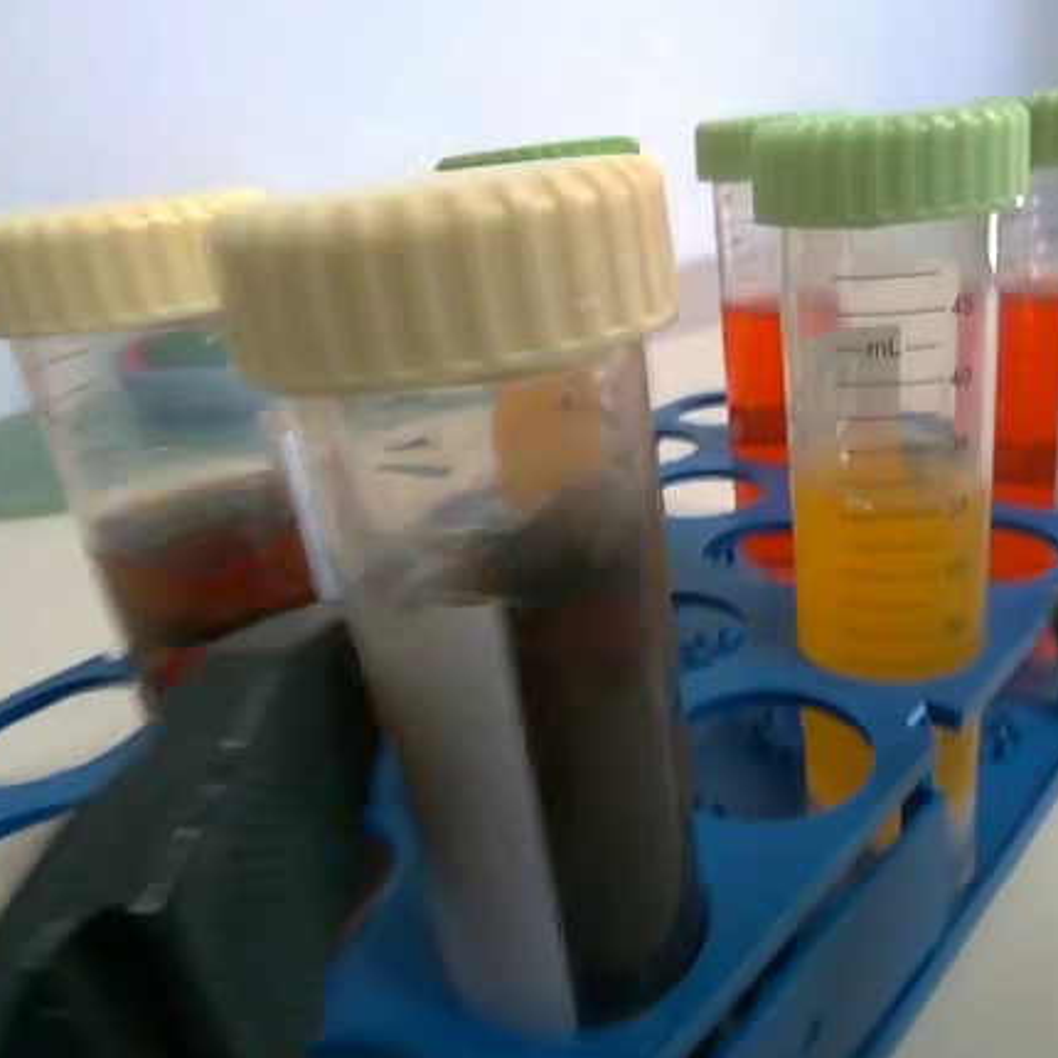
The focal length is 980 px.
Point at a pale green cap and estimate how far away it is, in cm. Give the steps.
Location: (921, 166)
Edge pixels: (755, 178), (1027, 157)
Size in pixels = √((1027 - 755)² + (178 - 157)²) = 273 px
Real size ≈ 3.2 cm
Depth = focal length × real size / size in pixels = 980 × 3.2 / 273 = 11.5 cm
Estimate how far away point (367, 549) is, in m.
0.072
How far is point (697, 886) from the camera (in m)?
0.095
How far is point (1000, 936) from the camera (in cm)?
15.3
